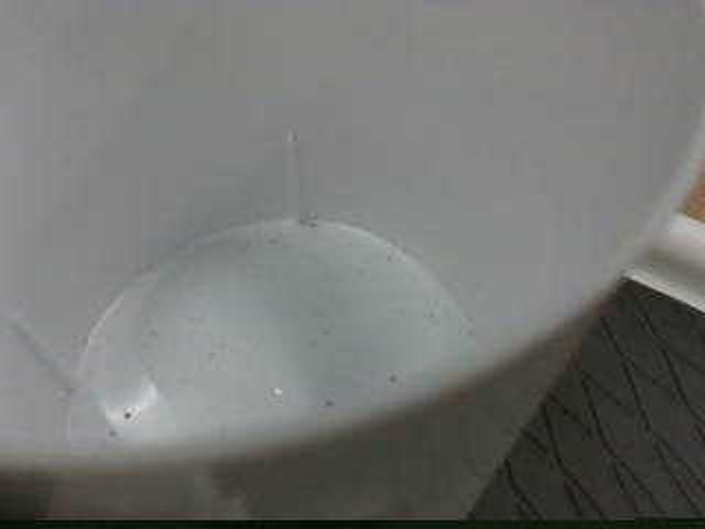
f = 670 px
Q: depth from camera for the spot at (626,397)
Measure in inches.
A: About 5.0 in.
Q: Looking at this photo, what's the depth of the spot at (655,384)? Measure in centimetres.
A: About 12.9 cm.
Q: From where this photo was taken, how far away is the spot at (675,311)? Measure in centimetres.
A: About 13.9 cm.
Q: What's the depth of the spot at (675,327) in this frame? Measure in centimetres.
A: About 13.6 cm.
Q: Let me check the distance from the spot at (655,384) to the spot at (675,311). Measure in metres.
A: About 0.019 m.
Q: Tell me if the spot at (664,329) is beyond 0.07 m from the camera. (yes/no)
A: Yes.
